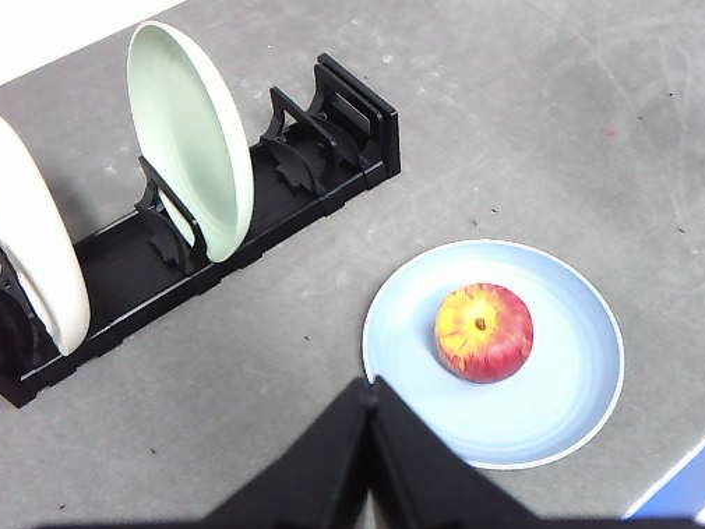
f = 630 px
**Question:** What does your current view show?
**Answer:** You are looking down at a grey surface with an apple on a pale blue plate, a black rack holding a pale green dish and a cream one, and a dark gripper at the bottom edge.

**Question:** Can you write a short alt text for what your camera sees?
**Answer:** A red and yellow apple sits on a light blue plate beside a black rack holding upright dishes.

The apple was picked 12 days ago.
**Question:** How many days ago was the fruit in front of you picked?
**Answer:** It was picked 12 days ago.

**Question:** I'm wondering how far the apple located at <483, 332> is from the plate located at <567, 395>.
**Answer:** 0.087 m

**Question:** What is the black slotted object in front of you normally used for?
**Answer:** Holding dishes upright

**Question:** Which would the camera see as farther away: point <35, 201> or point <180, 476>?
**Answer:** point <180, 476>

**Question:** The plate located at <567, 395> — depth?
**Answer:** 0.477 m

